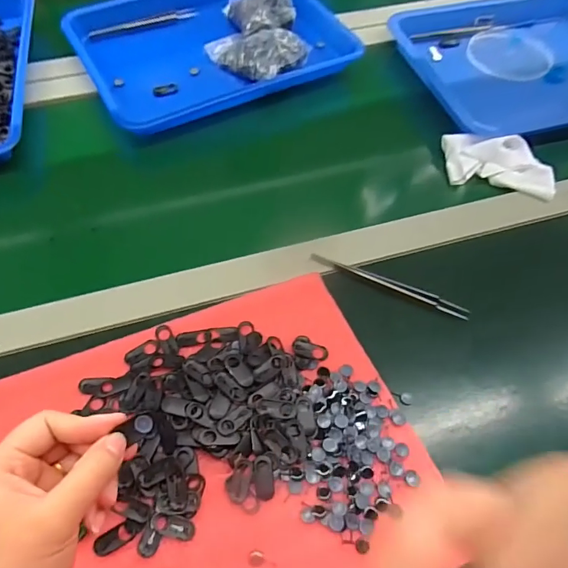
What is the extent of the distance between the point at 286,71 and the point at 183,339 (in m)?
0.395

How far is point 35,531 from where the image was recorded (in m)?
0.178

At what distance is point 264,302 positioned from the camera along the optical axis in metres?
0.388

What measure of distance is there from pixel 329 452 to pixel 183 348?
0.148 metres

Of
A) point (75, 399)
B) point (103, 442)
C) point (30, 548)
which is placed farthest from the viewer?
point (75, 399)

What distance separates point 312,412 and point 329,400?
1.9 centimetres

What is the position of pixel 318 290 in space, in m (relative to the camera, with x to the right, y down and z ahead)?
(0.030, 0.010, 0.408)

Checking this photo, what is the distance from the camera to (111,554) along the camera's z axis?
10.55 inches

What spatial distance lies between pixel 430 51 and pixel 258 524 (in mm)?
663

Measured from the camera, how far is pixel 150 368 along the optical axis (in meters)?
0.346

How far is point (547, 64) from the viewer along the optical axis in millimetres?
676

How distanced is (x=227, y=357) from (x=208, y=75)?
41.7 cm

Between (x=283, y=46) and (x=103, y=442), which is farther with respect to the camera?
(x=283, y=46)

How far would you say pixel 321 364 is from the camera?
368 mm

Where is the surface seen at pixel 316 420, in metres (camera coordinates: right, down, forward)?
(0.024, 0.111, 0.334)

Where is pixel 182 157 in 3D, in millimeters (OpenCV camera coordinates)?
(-199, -232, 848)

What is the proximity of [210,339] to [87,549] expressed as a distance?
184mm

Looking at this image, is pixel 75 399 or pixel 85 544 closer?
pixel 85 544

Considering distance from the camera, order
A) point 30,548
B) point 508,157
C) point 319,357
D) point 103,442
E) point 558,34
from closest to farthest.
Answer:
point 30,548 → point 103,442 → point 319,357 → point 508,157 → point 558,34

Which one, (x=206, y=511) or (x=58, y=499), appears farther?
(x=206, y=511)

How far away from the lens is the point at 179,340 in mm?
364

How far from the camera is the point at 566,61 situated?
706 millimetres

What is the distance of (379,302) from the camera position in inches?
16.77
